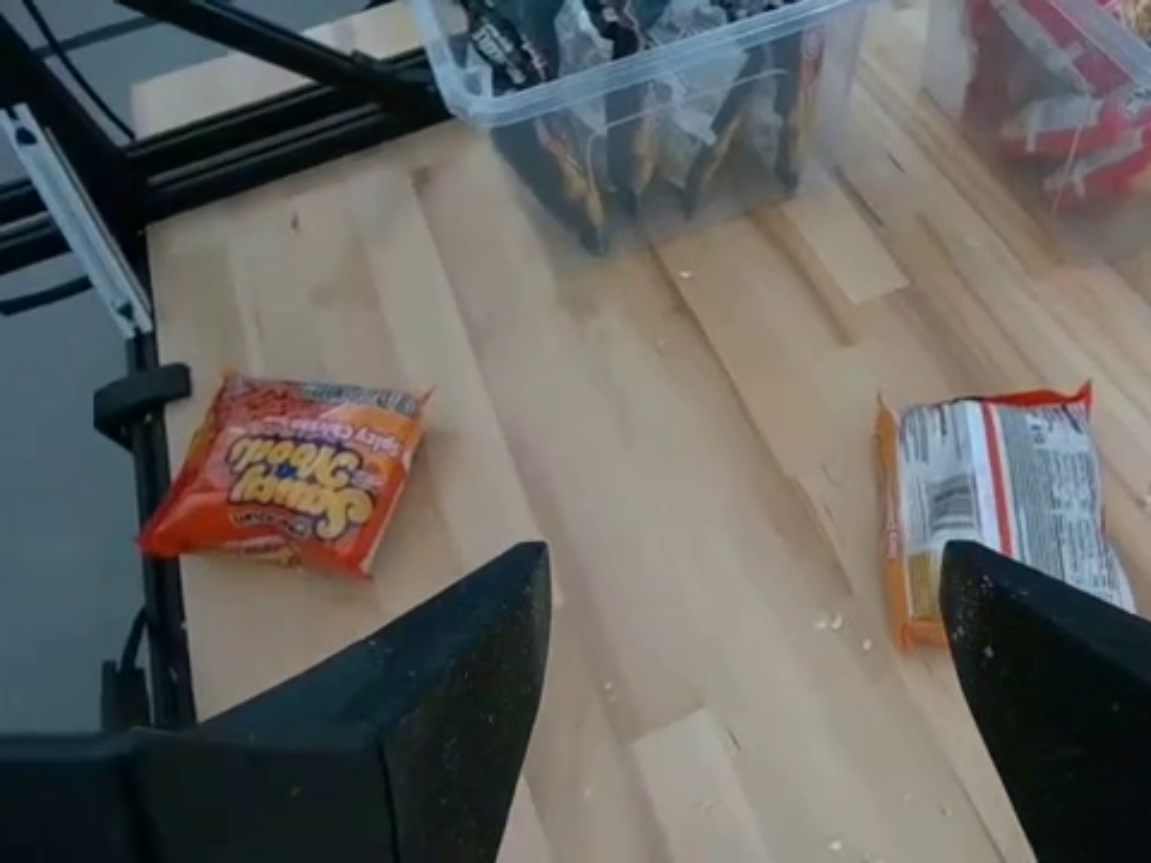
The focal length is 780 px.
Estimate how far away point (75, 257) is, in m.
0.572
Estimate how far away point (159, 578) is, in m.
0.441
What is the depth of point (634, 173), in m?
0.484
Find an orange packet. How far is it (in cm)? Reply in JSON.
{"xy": [291, 480], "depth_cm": 41.1}
